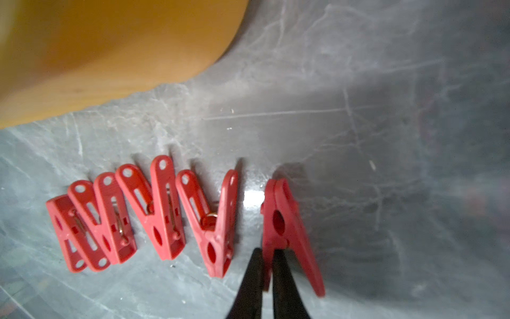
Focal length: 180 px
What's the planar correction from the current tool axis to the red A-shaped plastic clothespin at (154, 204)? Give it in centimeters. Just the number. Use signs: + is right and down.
[-5.5, -2.6]
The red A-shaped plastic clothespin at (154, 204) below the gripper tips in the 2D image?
no
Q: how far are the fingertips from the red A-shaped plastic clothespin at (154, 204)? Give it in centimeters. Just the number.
6.2
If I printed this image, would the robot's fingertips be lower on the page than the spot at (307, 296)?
no
